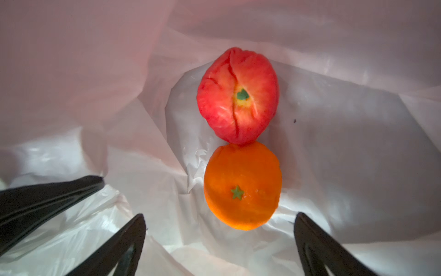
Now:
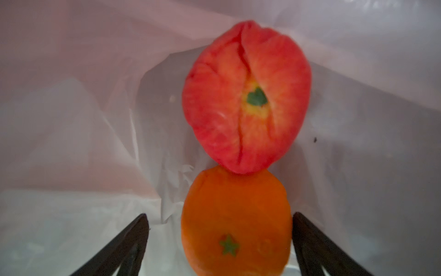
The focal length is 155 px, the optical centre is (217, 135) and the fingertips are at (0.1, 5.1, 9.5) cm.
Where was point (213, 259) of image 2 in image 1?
[226, 201]
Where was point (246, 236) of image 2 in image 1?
[248, 186]
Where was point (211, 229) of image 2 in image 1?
[225, 182]
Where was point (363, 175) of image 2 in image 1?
[329, 143]
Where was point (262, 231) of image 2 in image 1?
[259, 181]
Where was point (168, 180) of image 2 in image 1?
[189, 162]
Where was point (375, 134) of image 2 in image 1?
[336, 113]
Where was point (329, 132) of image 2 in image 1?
[304, 114]
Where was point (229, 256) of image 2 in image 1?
[237, 200]
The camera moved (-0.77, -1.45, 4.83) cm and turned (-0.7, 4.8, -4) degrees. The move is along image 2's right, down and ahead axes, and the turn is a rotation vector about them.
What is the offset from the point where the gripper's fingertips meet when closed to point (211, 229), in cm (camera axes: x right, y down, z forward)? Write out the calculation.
Same point in image 1: (225, 182)
Lens distortion: small
Without the rotation = (225, 182) rotated by (0.7, -4.8, 4) degrees = (209, 180)
Shift in y = 180 - 229 = -49 px
Pixels from centre = 180 - 135 = 45 px
Depth = (focal length * move down - pixels from centre * move ahead) / shift = (155 * (-1.45) - 45 * 4.83) / (-49) = (-224.75 - 217.35) / (-49) = -442.1 / (-49) = 9.0 cm
Right of the camera ≈ -0.4 cm
Down from the camera ≈ 5.1 cm
Offset = (right, down, depth) - fingertips = (-0.4, 5.1, 9.0) - (0.1, 5.1, 9.5) = (-0.5, 0.0, -0.5) cm
Is that point where the fingertips would close? yes
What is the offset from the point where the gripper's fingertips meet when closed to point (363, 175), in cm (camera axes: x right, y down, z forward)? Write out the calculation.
Same point in image 1: (329, 143)
Lens distortion: small
Without the rotation = (329, 143) rotated by (0.7, -4.8, 4) degrees = (310, 148)
Shift in x = 310 - 363 = -53 px
Pixels from centre = 310 - 217 = 93 px
Depth = (focal length * move right - pixels from centre * move ahead) / shift = (155 * (-0.77) - 93 * 4.83) / (-53) = (-119.35 - 449.19) / (-53) = -568.54 / (-53) = 10.7 cm
Right of the camera ≈ 10.1 cm
Down from the camera ≈ 2.6 cm
Offset = (right, down, depth) - fingertips = (10.1, 2.6, 10.7) - (0.1, 5.1, 9.5) = (10.0, -2.5, 1.2) cm
Is that point where the fingertips would close? no
